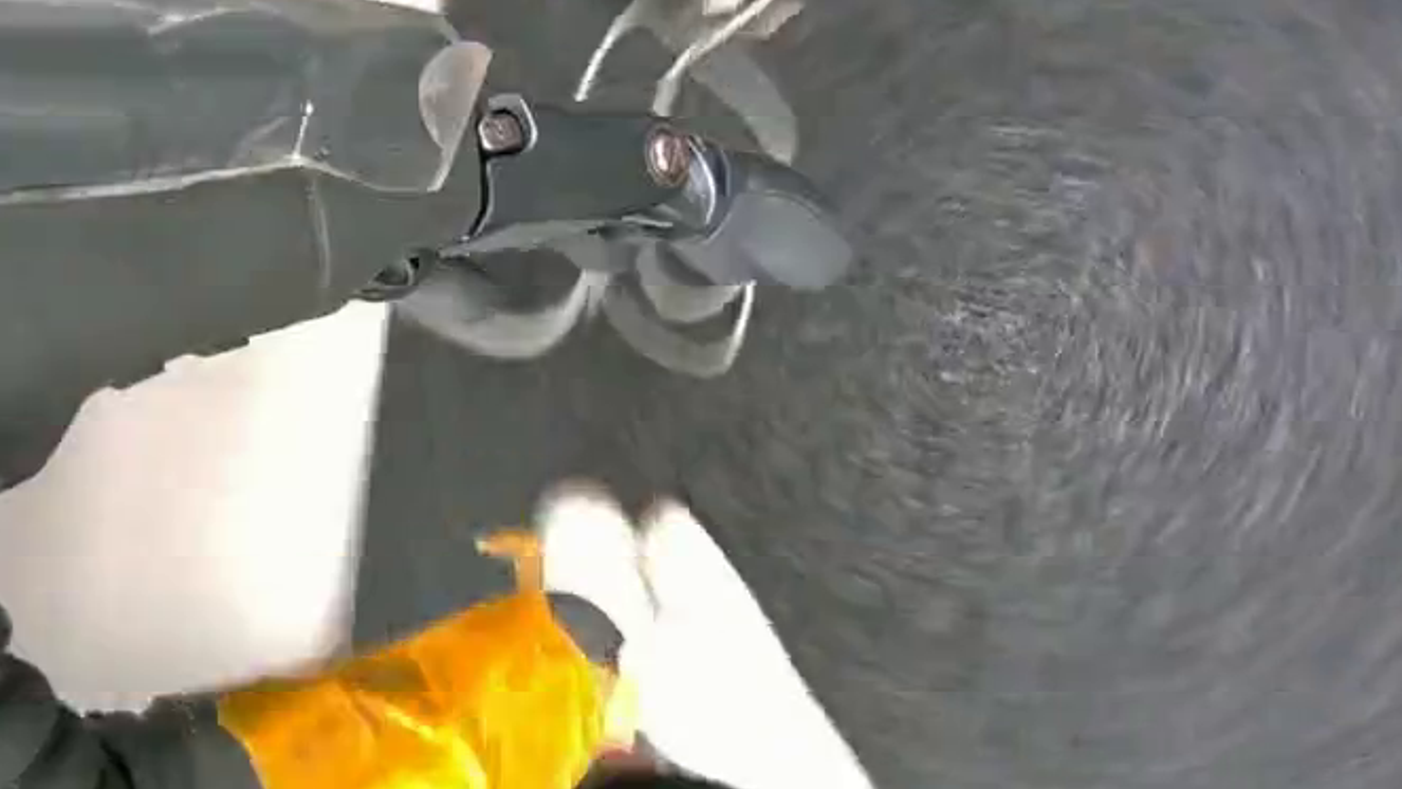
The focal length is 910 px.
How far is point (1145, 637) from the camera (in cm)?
56.5
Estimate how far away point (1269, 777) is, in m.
0.525
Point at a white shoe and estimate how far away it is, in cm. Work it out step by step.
Position in the image: (732, 720)
Opposite edges: (649, 740), (785, 653)
Size in the image = sqrt((785 - 649)^2 + (740 - 653)^2) = 161 px
True size: about 11.8 cm
Distance from the camera = focal length * true size / size in the image = 910 * 11.8 / 161 = 66.7 cm
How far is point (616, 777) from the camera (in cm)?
62.7
